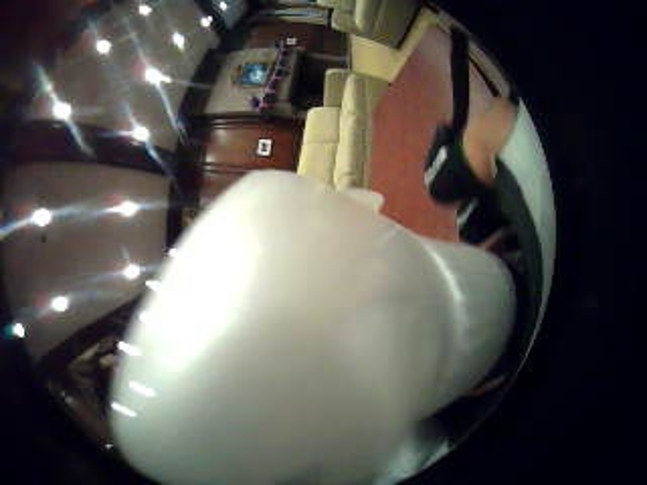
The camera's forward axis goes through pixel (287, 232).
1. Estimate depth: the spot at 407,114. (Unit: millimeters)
Depth: 314 mm.
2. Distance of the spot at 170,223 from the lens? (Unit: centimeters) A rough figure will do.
Somewhere near 344 cm.
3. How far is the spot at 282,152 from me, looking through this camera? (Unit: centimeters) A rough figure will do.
The spot at 282,152 sits about 283 cm away.
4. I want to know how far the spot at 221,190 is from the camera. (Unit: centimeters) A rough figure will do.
It's about 320 cm away.
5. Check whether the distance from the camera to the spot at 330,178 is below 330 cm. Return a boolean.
True
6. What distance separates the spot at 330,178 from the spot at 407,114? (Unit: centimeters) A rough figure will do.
Around 106 cm, point to point.
